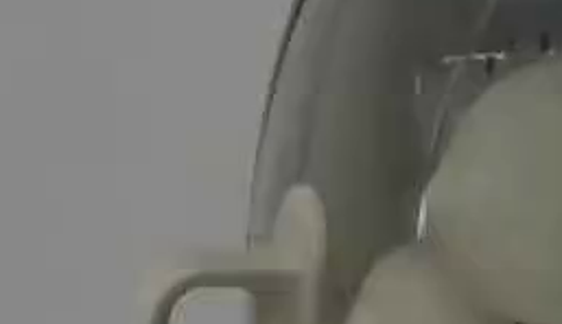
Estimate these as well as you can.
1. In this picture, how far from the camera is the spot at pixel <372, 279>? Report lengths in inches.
11.6 inches
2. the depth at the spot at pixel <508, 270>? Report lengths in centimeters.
22.5 centimeters
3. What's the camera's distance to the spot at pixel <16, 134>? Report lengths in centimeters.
47.2 centimeters
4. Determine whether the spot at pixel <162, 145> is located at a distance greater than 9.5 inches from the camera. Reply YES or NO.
YES
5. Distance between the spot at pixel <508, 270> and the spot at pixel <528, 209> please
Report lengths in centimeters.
2.0 centimeters
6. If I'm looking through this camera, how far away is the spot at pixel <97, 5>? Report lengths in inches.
18.9 inches
